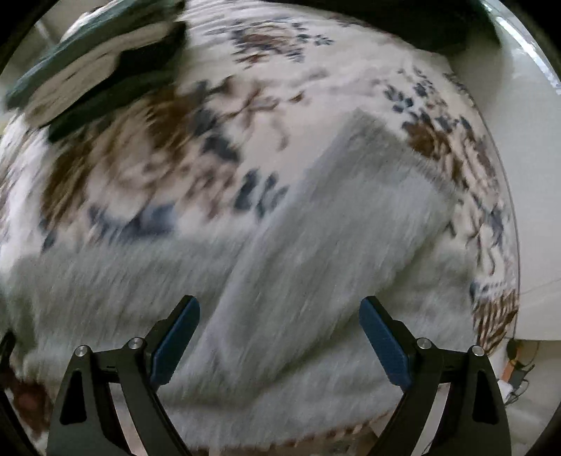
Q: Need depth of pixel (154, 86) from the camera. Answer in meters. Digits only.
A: 0.159
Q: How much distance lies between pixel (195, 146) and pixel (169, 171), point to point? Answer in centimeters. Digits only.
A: 2.9
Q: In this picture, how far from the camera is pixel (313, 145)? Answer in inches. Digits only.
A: 6.3
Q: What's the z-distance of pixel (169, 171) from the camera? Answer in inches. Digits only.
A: 5.8
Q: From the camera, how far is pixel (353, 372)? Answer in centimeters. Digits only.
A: 13.9
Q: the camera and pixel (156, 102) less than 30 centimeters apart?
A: yes
